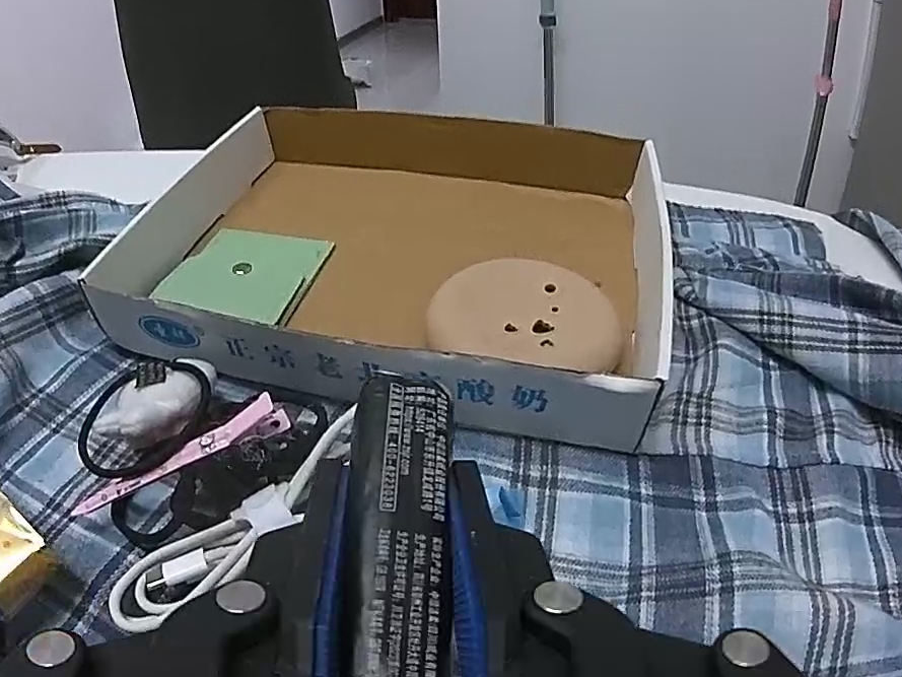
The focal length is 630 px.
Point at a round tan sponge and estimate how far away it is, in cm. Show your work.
Location: (523, 316)
Opposite edges: (432, 296), (622, 326)
Apparent size = sqrt((622 - 432)^2 + (326 - 296)^2) = 192 px
True size: about 8.0 cm
Depth = focal length * true size / apparent size = 630 * 8.0 / 192 = 26.2 cm
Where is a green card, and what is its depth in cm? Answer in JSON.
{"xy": [244, 285], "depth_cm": 29.2}
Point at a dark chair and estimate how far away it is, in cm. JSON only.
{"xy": [228, 26], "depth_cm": 93.1}
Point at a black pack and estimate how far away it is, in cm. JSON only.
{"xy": [403, 534], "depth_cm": 9.8}
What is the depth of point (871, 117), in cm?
92.0
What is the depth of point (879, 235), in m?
0.308
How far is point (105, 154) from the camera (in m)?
0.491
